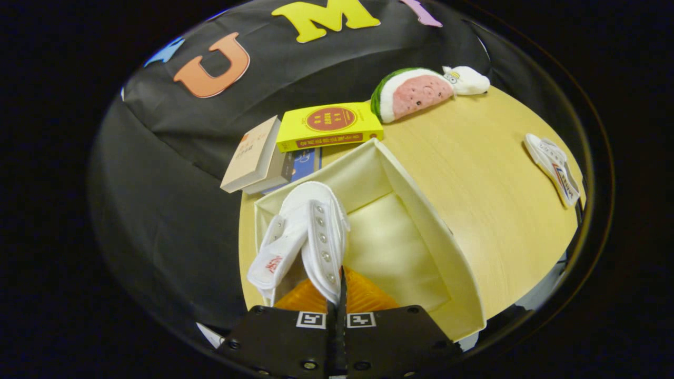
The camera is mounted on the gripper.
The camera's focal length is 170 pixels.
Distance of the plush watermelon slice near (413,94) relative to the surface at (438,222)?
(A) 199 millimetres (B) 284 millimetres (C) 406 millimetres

C

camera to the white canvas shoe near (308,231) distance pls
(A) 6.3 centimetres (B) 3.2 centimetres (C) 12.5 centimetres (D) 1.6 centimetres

C

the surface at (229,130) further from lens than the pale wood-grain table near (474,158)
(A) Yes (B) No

A

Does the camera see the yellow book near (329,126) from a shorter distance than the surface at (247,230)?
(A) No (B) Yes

B

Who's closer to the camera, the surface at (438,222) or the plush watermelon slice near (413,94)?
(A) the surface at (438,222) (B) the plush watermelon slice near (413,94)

A

